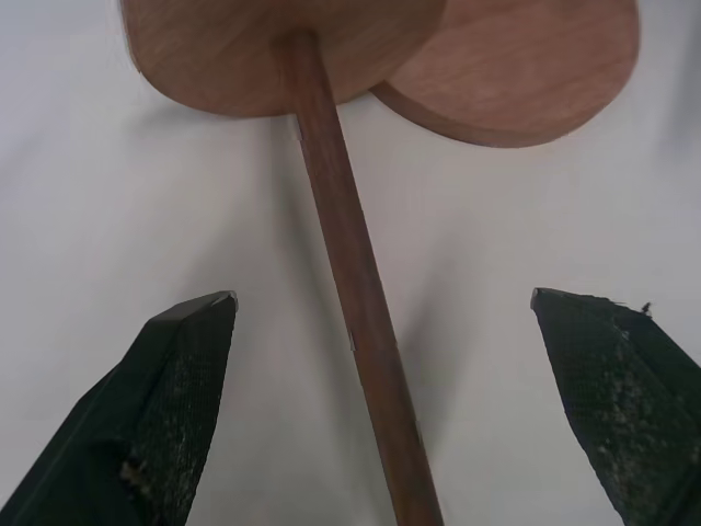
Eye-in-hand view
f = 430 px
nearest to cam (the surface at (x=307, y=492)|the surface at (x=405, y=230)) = surface at (x=307, y=492)
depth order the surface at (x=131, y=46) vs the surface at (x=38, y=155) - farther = surface at (x=38, y=155)
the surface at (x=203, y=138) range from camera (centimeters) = 15
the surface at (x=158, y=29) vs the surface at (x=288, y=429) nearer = surface at (x=158, y=29)
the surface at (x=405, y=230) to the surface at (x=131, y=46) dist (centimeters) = 10
